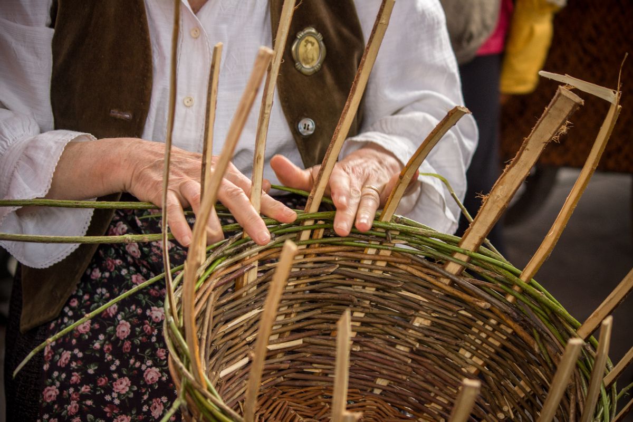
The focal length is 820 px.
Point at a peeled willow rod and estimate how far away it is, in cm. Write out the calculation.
Location: (208, 206)
Edge pixels: (195, 378), (261, 47)
Size in pixels = sqrt((261 - 195)^2 + (378 - 47)^2) = 338 px
Physical size ≈ 25.0 cm
Distance from the camera = focal length * physical size / size in pixels = 820 * 25.0 / 338 = 60.7 cm
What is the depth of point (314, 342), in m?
0.874
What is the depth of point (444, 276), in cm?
82.4
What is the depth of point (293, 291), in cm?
84.5
